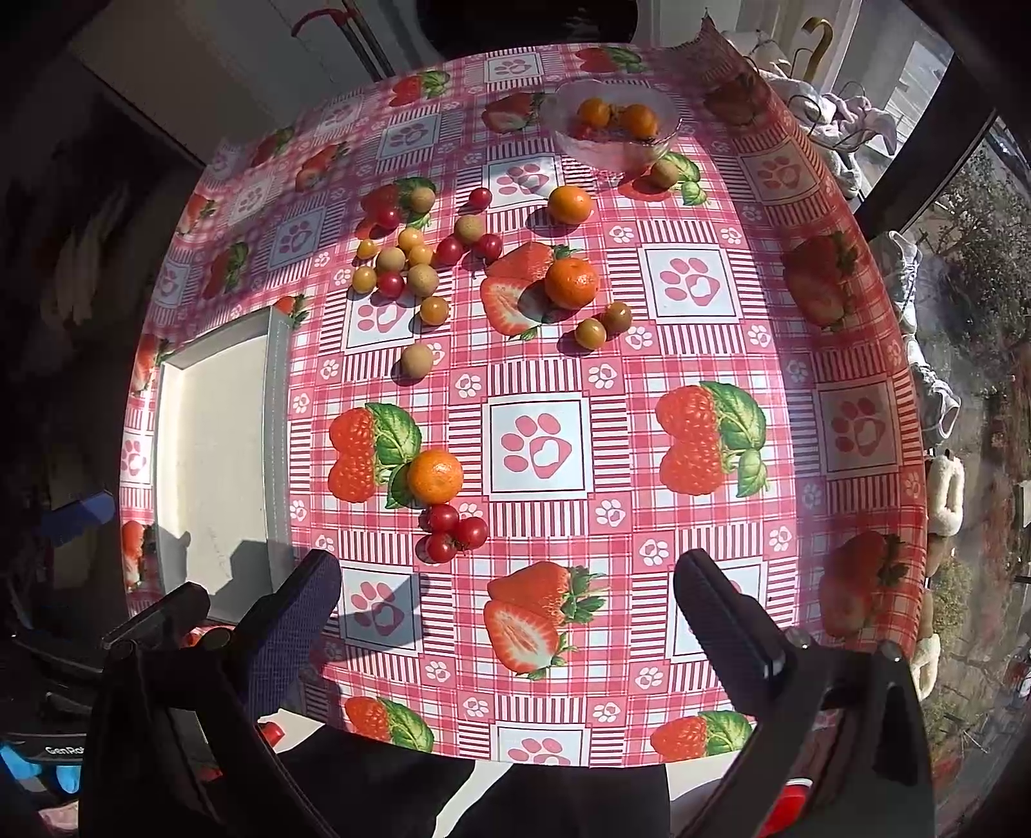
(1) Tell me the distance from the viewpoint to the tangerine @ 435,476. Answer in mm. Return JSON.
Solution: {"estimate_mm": 256}
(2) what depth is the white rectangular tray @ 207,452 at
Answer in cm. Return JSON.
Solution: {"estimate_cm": 34.1}
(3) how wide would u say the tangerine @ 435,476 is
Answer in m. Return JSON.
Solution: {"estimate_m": 0.037}
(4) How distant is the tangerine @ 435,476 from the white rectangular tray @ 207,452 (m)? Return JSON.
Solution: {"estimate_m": 0.291}
